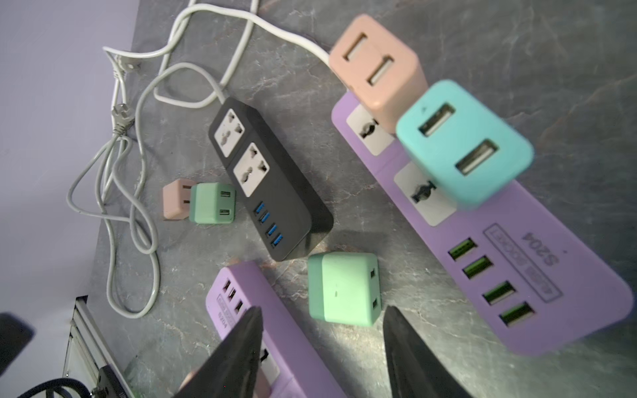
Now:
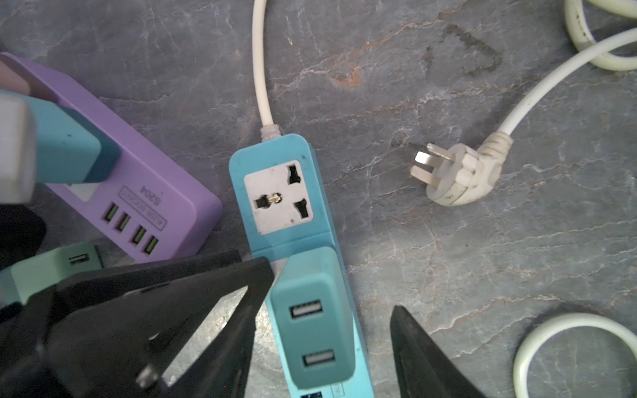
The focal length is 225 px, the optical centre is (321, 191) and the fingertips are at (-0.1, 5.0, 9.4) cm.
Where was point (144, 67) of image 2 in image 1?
[499, 78]
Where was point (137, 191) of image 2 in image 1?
[517, 236]
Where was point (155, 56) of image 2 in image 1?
[522, 65]
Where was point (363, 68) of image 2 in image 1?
out of view
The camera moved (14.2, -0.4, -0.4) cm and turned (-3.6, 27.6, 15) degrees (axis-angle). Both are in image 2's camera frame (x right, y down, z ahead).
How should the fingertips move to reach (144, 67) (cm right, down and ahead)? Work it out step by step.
Match in image 1: (499, 78)
Lens distortion: small
With the camera's turn undone = (499, 78) rotated by (3.6, -27.6, -15) degrees = (339, 59)
Disparity in x = 339 - 144 = 195 px
Pixels from centre = 339 - 321 = 18 px
Depth = (focal length · move right - pixels from centre · move ahead) / disparity = (225 · 14.2 - 18 · (-0.4)) / 195 = (3195 - (-7.2)) / 195 = 3202.2 / 195 = 16.4 cm
Right of the camera ≈ -13.0 cm
Down from the camera ≈ -8.5 cm
From the fingertips = (right, down, depth) - fingertips = (-13.0, -8.5, 16.4) - (-0.1, 5.0, 9.4) = (-12.9, -13.5, 7.0) cm
Between the fingers? no
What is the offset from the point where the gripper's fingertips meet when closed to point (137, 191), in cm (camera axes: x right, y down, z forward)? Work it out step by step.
Match in image 1: (517, 236)
Lens distortion: small
With the camera's turn undone = (517, 236) rotated by (3.6, -27.6, -15) degrees = (377, 185)
Disparity in x = 377 - 137 = 240 px
Pixels from centre = 377 - 321 = 56 px
Depth = (focal length · move right - pixels from centre · move ahead) / disparity = (225 · 14.2 - 56 · (-0.4)) / 240 = (3195 - (-22.4)) / 240 = 3217.4 / 240 = 13.4 cm
Right of the camera = (x - centre x) · depth / focal length = (137 - 321) · 13.4 / 225 = -11.0 cm
Down from the camera = (y - centre y) · depth / focal length = (191 - 191) · 13.4 / 225 = 0.0 cm
From the fingertips = (right, down, depth) - fingertips = (-11.0, 0.0, 13.4) - (-0.1, 5.0, 9.4) = (-10.9, -5.0, 4.0) cm
Between the fingers? no
